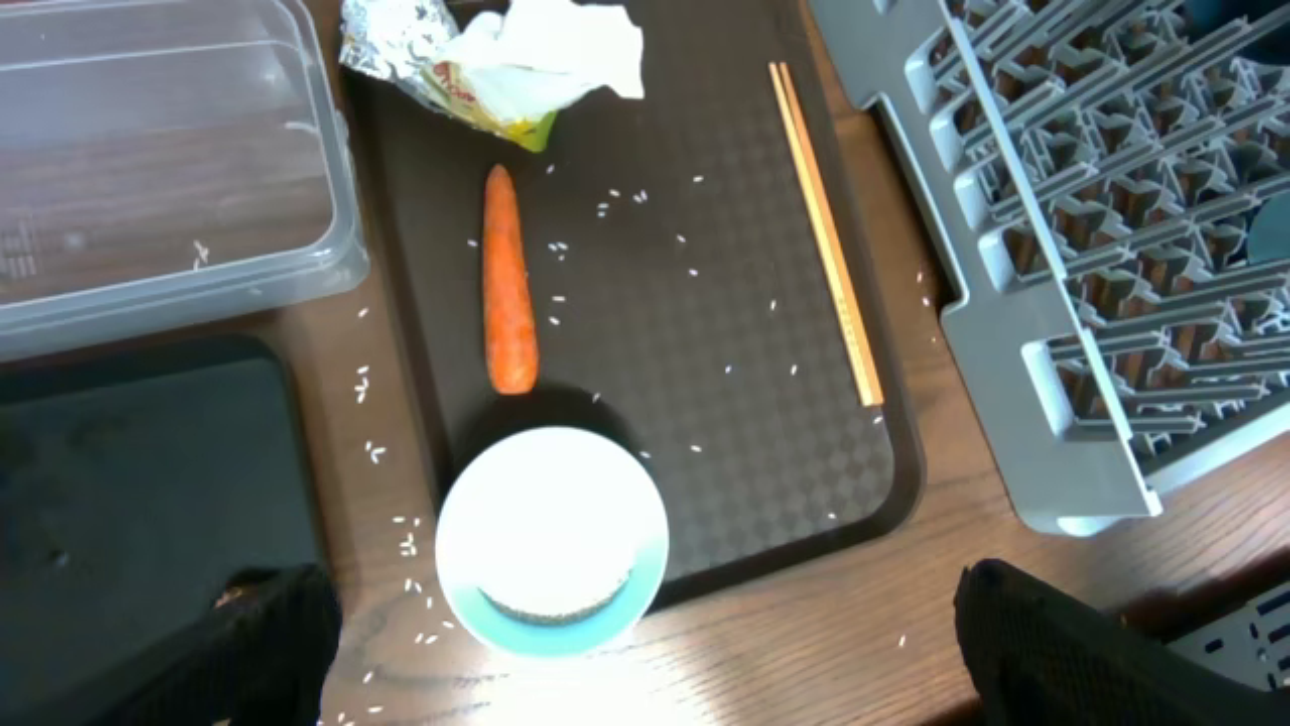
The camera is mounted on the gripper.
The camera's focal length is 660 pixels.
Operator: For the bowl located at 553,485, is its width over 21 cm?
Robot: No
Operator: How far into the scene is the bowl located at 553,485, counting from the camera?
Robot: That's 36.2 cm.
